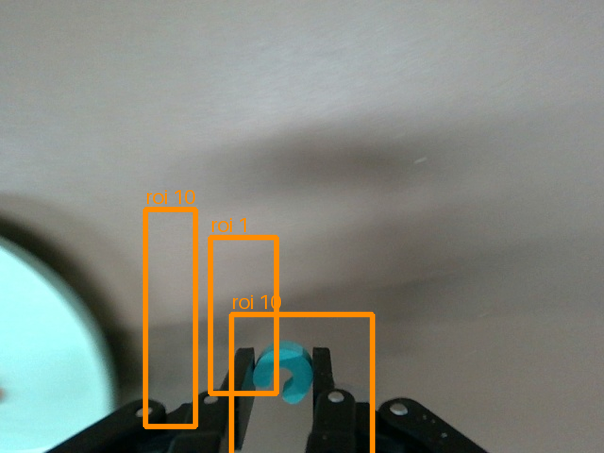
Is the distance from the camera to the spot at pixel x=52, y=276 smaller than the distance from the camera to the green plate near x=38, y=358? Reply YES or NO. YES.
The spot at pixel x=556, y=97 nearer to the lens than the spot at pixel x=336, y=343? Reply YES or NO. YES.
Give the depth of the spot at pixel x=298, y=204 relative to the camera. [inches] 7.4 in.
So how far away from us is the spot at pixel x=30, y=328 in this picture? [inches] 8.6 in.
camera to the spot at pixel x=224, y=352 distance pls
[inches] 8.6 in.
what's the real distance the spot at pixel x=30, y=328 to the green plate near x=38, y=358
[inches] 0.8 in.
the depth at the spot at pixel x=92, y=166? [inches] 7.5 in.
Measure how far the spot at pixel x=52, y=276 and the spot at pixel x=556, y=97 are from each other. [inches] 10.3 in.
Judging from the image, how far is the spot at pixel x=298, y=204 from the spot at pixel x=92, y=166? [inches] 4.3 in.
